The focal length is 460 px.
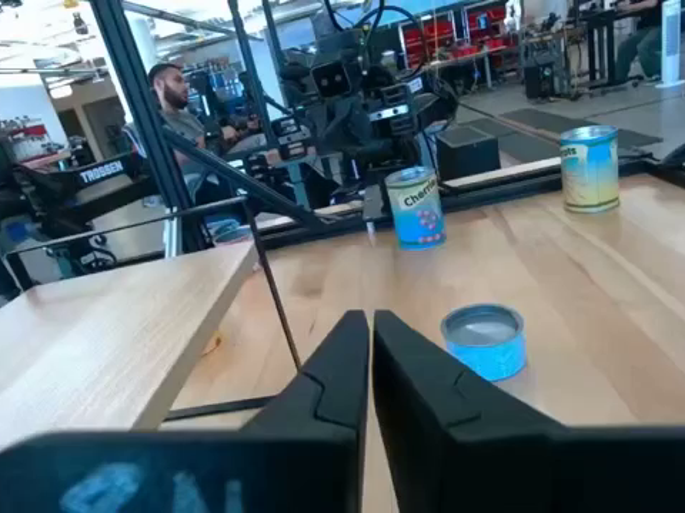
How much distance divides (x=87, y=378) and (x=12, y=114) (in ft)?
14.478

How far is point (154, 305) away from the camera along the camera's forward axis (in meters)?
0.268

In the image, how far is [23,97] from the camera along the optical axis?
364.6cm

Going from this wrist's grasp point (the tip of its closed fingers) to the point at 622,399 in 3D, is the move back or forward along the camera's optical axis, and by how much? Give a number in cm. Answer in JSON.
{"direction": "forward", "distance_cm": 20.2}

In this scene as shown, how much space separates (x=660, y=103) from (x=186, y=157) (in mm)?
4681

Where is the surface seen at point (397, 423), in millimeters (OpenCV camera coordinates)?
(10, 31, 85)

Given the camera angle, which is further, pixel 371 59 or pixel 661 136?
pixel 661 136

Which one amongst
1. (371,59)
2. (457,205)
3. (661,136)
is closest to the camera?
(371,59)

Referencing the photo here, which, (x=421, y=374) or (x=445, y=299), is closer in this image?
(x=421, y=374)

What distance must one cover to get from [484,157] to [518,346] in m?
2.436

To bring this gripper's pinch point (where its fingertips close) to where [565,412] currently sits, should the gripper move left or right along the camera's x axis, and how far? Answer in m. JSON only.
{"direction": "right", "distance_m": 0.141}

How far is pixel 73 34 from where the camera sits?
360.6cm

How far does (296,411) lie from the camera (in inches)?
2.44

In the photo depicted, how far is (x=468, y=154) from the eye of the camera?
2.609 meters

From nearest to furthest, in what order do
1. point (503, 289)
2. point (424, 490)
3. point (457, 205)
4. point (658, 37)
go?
point (424, 490), point (503, 289), point (457, 205), point (658, 37)

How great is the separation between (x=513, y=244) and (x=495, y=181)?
23.9cm

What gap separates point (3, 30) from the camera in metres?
3.464

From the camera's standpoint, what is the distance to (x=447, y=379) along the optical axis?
0.238ft

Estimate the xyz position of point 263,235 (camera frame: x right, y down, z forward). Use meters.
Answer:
(-0.143, -0.037, 0.833)

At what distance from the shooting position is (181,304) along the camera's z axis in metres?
0.260

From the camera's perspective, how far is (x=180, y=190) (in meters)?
0.769

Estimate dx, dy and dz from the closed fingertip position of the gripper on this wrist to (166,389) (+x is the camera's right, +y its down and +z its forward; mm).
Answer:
(-81, 36, 78)

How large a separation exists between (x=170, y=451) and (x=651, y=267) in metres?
0.522

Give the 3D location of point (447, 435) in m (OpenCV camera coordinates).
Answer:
(0.014, 0.024, 0.061)

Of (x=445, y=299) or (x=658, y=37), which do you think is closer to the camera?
(x=445, y=299)

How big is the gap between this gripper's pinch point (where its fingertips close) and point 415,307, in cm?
39.2

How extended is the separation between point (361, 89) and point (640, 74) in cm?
537.7
